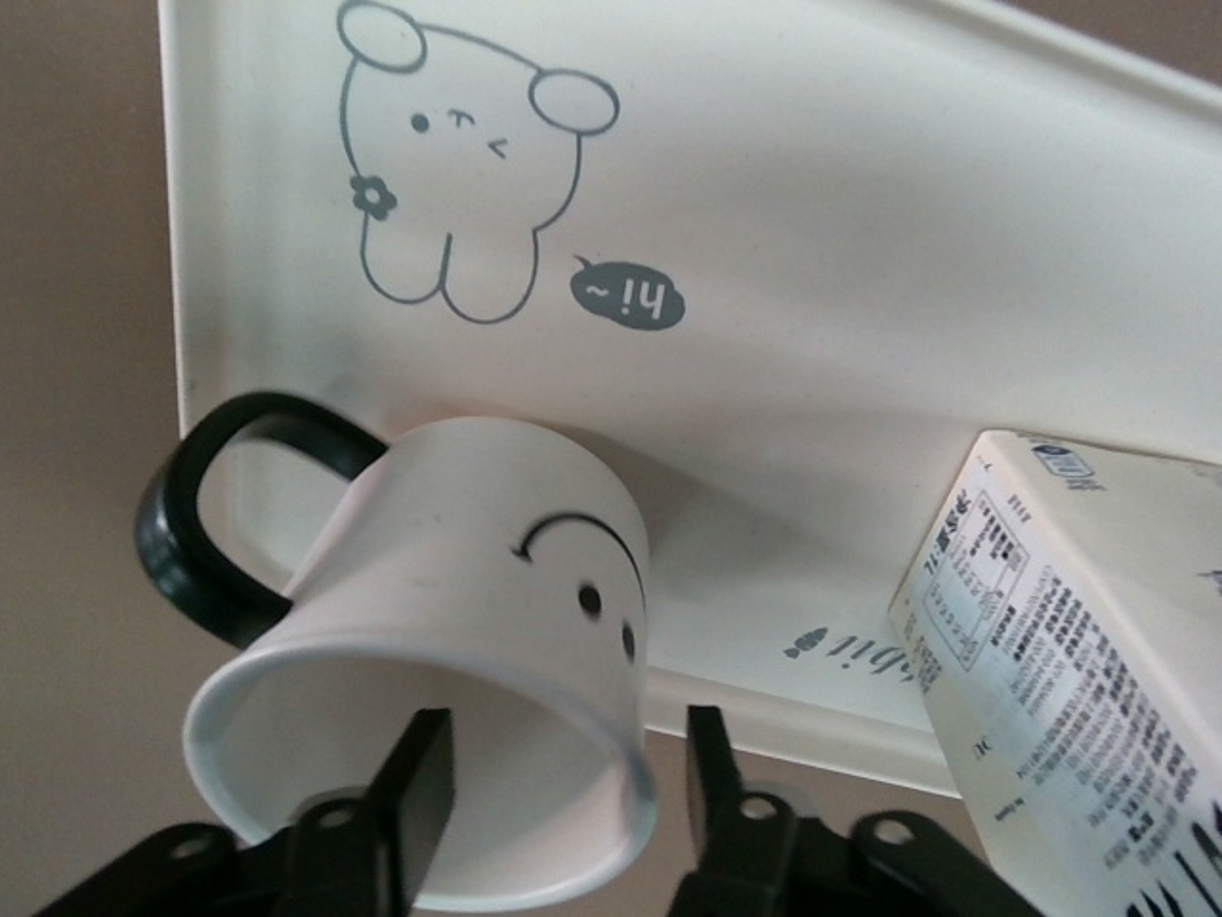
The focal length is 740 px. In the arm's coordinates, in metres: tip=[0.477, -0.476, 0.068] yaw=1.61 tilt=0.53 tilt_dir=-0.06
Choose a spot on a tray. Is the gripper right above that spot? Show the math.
Tray: pixel (802, 190)
Going straight down, the gripper lands at: (595, 536)
Offset right in the picture ≈ 0.049 m
Offset up in the picture ≈ 0.100 m
Picture right, in the arm's axes = (cos(yaw), sin(yaw)) = (cos(1.61), sin(1.61)) = (-0.039, 0.999)
Picture up, in the arm's axes = (-sin(yaw), cos(yaw)) = (-0.999, -0.039)
Move = offset right * picture right + offset up * picture up = 0.049 * (-0.039, 0.999) + 0.100 * (-0.999, -0.039) = (-0.102, 0.045) m
Target = tip + move = (0.477, -0.476) + (-0.102, 0.045) = (0.375, -0.431) m
Length of the move = sqrt((-0.102)^2 + 0.045^2) = 0.111 m
Lined up (within 0.02 m)? 0.111 >= 0.02, so no
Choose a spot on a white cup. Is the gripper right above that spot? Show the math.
White cup: pixel (478, 554)
Going straight down, the gripper lands at: (595, 536)
Offset right in the picture ≈ -0.018 m
Offset up in the picture ≈ 0.046 m, after correcting for the viewing angle (in raw pixels, the point is below the landing spot)
Picture right, in the arm's axes = (cos(yaw), sin(yaw)) = (cos(1.61), sin(1.61)) = (-0.039, 0.999)
Picture up, in the arm's axes = (-sin(yaw), cos(yaw)) = (-0.999, -0.039)
Move = offset right * picture right + offset up * picture up = -0.018 * (-0.039, 0.999) + 0.046 * (-0.999, -0.039) = (-0.045, -0.020) m
Target = tip + move = (0.477, -0.476) + (-0.045, -0.020) = (0.432, -0.496) m
Length of the move = sqrt((-0.045)^2 + (-0.020)^2) = 0.049 m
Lined up (within 0.02 m)? 0.049 >= 0.02, so no
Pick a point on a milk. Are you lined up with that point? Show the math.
Milk: pixel (1089, 650)
Going straight down, the gripper lands at: (595, 536)
Offset right in the picture ≈ 0.102 m
Offset up in the picture ≈ 0.032 m, after correcting for the viewing angle (in raw pixels, the point is below the landing spot)
Picture right, in the arm's axes = (cos(yaw), sin(yaw)) = (cos(1.61), sin(1.61)) = (-0.039, 0.999)
Picture up, in the arm's axes = (-sin(yaw), cos(yaw)) = (-0.999, -0.039)
Move = offset right * picture right + offset up * picture up = 0.102 * (-0.039, 0.999) + 0.032 * (-0.999, -0.039) = (-0.036, 0.101) m
Target = tip + move = (0.477, -0.476) + (-0.036, 0.101) = (0.441, -0.375) m
Length of the move = sqrt((-0.036)^2 + 0.101^2) = 0.107 m
Lined up (within 0.02 m)? 0.107 >= 0.02, so no
